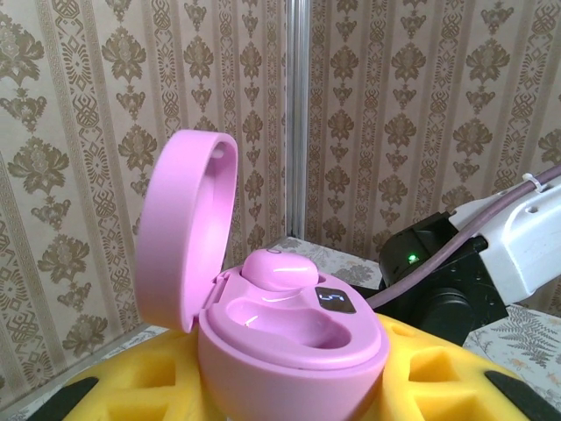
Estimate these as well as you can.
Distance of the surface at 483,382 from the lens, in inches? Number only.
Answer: 2.3
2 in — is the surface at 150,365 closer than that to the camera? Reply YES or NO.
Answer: NO
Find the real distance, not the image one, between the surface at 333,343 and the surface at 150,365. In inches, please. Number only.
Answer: 1.5
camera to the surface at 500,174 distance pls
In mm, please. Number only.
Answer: 647
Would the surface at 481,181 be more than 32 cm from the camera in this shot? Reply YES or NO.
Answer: YES
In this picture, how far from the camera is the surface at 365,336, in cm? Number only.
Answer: 6.5
